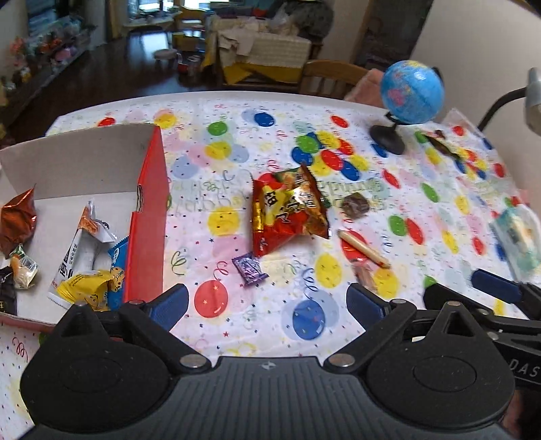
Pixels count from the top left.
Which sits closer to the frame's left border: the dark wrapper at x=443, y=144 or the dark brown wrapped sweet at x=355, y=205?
The dark brown wrapped sweet.
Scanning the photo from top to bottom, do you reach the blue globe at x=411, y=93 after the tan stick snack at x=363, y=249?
No.
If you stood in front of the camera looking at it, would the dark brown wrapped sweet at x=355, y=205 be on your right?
No.
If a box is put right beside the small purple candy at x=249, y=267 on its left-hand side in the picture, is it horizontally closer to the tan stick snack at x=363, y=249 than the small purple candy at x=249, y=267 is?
No.
